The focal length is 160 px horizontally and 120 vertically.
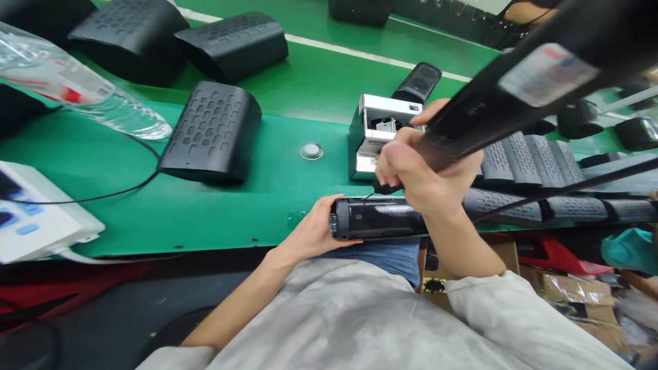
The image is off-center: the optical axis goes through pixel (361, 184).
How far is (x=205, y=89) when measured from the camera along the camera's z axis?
10.68 inches

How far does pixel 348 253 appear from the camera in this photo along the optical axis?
1.556 ft

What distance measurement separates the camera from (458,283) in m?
0.267

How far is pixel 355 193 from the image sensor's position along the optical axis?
14.52 inches

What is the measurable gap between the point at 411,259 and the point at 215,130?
2.002 ft

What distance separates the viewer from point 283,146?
37.6 centimetres

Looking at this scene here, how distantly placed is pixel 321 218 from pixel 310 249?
6.8cm

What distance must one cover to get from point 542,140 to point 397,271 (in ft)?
2.224

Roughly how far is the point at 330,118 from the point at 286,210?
0.345 m

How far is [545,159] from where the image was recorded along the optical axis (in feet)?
1.498

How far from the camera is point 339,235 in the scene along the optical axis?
0.833 feet

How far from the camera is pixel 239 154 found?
306 millimetres

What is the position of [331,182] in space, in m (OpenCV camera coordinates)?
(-0.068, -0.007, 0.369)

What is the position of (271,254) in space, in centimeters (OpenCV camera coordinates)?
(-15.1, 15.6, 27.1)

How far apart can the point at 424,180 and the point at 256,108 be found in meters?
0.397

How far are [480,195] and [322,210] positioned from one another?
0.335 meters

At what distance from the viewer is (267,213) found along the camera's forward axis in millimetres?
318

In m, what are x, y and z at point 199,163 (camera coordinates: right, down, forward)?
(-0.241, -0.043, 0.240)
